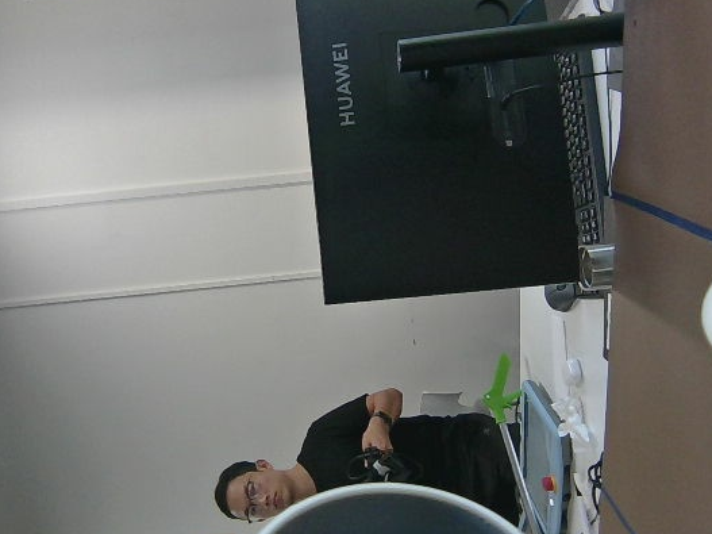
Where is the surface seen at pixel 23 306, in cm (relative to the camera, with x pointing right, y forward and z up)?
(-146.8, 272.1, -17.3)

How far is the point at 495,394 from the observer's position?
1.455 metres

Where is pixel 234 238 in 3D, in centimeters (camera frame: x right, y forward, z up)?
(-52.8, 270.5, 12.3)

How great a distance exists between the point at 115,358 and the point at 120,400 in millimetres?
202

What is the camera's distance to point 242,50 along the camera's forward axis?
2.569m

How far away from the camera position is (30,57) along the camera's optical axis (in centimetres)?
254.6

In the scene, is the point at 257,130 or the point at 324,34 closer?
the point at 324,34

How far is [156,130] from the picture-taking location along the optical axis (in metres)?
2.613

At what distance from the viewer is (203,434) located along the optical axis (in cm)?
286.4

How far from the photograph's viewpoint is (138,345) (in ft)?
9.102

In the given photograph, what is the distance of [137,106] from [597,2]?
82.90 inches

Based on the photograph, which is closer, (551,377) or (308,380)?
(551,377)

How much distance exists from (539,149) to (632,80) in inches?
5.60

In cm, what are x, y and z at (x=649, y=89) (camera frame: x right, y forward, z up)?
(29.1, 63.3, 17.6)

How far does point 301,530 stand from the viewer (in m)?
0.154

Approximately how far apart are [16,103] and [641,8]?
260.9 centimetres

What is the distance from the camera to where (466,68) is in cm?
78.7

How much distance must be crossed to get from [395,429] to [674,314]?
1578 millimetres

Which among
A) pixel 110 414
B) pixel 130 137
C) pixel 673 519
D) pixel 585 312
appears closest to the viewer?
pixel 673 519

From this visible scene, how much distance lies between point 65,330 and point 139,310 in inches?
13.76

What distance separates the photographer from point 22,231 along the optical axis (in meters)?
2.667

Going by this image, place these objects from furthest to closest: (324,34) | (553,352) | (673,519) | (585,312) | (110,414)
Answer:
(110,414), (553,352), (585,312), (324,34), (673,519)

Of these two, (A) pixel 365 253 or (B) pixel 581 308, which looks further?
(B) pixel 581 308
